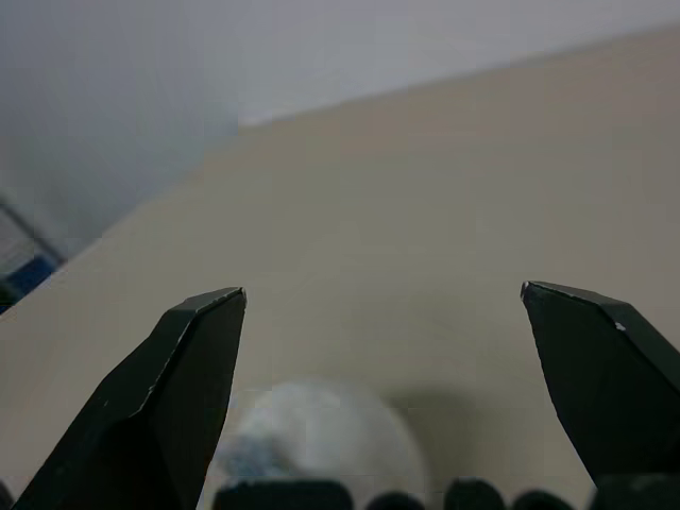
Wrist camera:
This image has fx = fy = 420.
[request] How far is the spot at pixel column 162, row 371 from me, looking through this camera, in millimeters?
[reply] 63
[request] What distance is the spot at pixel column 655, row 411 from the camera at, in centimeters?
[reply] 6
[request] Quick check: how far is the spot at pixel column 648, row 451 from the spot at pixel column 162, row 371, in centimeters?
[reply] 8
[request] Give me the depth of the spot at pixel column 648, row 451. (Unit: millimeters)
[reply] 64
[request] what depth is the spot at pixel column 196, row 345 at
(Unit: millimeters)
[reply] 72
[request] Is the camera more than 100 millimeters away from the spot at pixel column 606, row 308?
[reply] no
